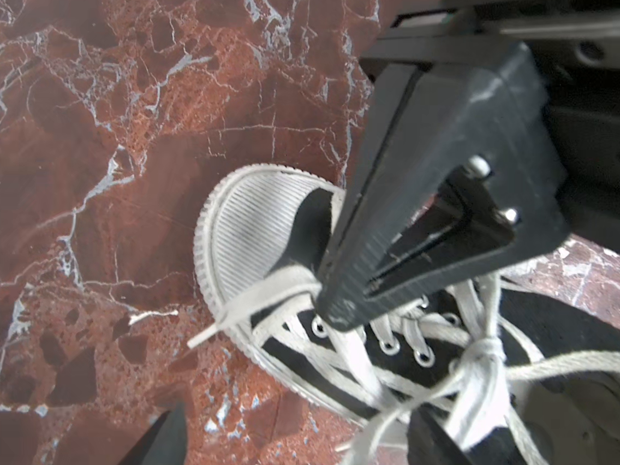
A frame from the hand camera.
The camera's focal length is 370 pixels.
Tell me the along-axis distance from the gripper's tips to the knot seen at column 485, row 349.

4.0 centimetres

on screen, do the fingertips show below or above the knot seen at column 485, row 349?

below

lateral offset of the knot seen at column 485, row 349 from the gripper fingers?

right: 7.1 centimetres

